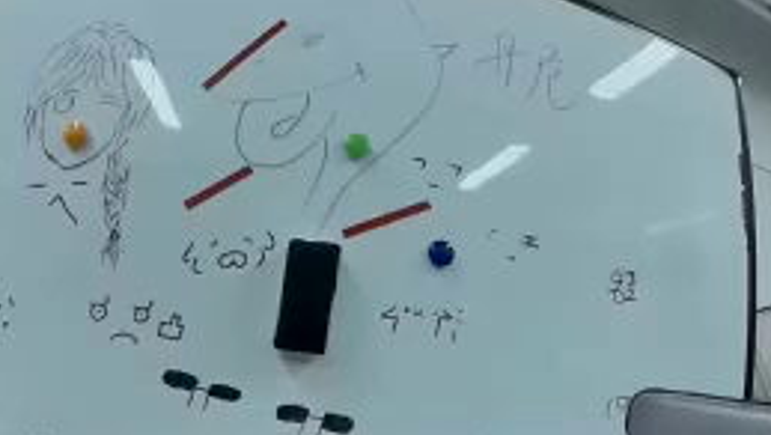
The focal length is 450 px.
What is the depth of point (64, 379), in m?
0.40
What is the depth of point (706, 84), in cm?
64.1
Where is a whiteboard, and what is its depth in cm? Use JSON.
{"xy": [78, 373], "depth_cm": 40.3}
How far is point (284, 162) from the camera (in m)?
0.48
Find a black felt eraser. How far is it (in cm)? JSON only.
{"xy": [308, 281], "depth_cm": 43.6}
